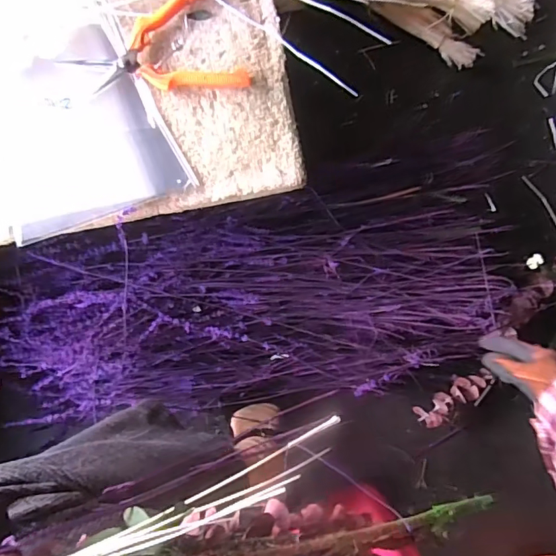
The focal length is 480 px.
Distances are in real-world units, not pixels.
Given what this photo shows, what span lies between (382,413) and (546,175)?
462 millimetres

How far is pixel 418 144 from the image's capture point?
2.361 feet

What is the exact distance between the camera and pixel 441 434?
2.414 ft

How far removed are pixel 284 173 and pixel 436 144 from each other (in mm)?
311

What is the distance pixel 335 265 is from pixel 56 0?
426mm

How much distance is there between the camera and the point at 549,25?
81.9 cm

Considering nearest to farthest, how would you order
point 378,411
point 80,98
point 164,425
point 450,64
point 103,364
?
point 80,98 → point 164,425 → point 103,364 → point 378,411 → point 450,64

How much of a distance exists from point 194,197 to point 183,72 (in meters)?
0.13

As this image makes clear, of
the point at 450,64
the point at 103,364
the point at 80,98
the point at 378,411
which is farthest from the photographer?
the point at 450,64

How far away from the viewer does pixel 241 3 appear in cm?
52.1

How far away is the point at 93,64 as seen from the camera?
1.639 ft

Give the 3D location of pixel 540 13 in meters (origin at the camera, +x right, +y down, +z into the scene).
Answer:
(0.440, -0.445, 0.826)

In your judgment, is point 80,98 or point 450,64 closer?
point 80,98

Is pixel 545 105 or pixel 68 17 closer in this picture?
pixel 68 17

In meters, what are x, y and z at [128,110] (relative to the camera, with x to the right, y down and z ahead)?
(-0.156, -0.174, 0.499)

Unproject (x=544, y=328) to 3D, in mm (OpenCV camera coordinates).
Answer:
(430, 82, 783)

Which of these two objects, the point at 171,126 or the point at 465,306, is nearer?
the point at 171,126

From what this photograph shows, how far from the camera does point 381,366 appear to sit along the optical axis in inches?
26.62

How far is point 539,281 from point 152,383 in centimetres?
59.5

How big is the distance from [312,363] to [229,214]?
22.9 cm

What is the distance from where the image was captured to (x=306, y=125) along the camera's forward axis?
31.35 inches

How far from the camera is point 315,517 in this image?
0.39m

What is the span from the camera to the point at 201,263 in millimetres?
595
